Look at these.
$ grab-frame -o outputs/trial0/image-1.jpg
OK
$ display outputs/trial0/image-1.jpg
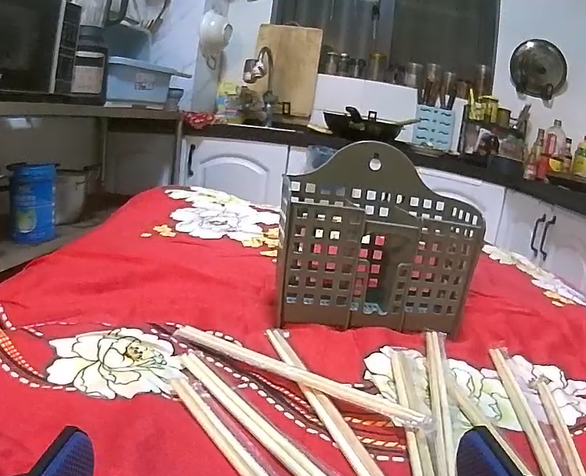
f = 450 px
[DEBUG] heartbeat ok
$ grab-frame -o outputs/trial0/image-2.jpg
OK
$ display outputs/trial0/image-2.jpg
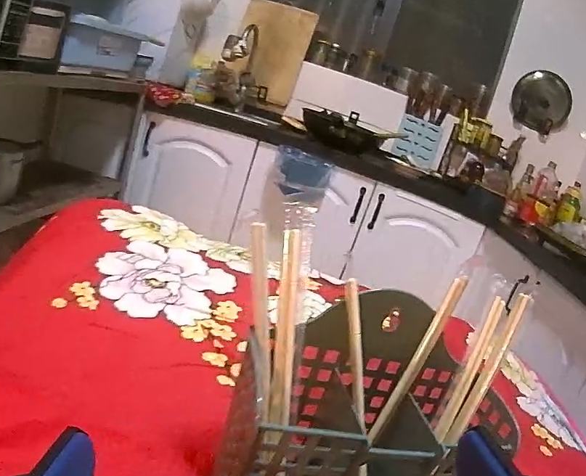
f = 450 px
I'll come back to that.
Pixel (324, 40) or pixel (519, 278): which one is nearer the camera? Pixel (519, 278).
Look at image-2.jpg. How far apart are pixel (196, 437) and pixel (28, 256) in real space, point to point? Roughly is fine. Approx. 319 millimeters.
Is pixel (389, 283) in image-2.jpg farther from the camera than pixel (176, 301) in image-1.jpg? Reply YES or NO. YES.
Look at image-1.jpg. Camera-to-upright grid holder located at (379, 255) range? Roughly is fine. Approx. 374 millimeters.
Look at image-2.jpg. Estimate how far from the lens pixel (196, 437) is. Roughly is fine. Approx. 303 millimeters.
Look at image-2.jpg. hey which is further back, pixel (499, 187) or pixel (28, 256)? Pixel (499, 187).
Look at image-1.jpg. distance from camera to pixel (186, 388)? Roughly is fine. Approx. 250 millimeters.
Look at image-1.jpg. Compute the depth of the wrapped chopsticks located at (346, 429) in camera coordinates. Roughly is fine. Approx. 226 millimeters.
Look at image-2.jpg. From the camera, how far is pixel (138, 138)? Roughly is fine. Approx. 1491 millimeters.
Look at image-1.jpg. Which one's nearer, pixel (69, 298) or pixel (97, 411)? Pixel (97, 411).
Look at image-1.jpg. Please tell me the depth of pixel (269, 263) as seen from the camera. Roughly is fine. Approx. 521 millimeters.
